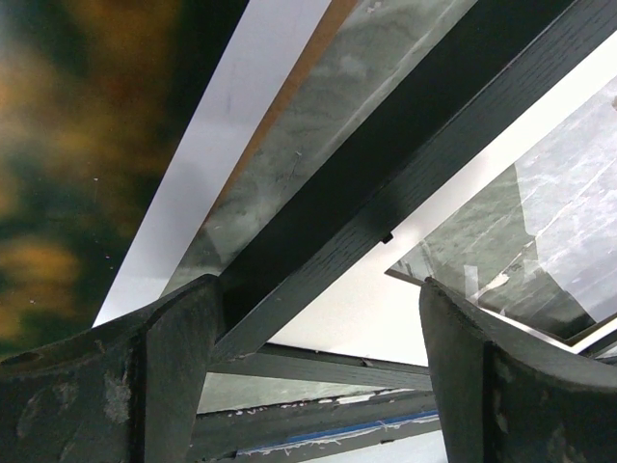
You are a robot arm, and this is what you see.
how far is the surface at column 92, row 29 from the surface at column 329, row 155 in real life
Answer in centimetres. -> ~7.1 centimetres
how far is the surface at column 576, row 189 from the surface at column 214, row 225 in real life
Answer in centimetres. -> ~16.8 centimetres
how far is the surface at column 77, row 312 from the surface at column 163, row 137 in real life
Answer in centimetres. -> ~8.0 centimetres
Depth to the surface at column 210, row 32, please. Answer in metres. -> ~0.096 metres
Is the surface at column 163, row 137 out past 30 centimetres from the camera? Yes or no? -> no
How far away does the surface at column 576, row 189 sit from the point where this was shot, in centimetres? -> ~19.0 centimetres
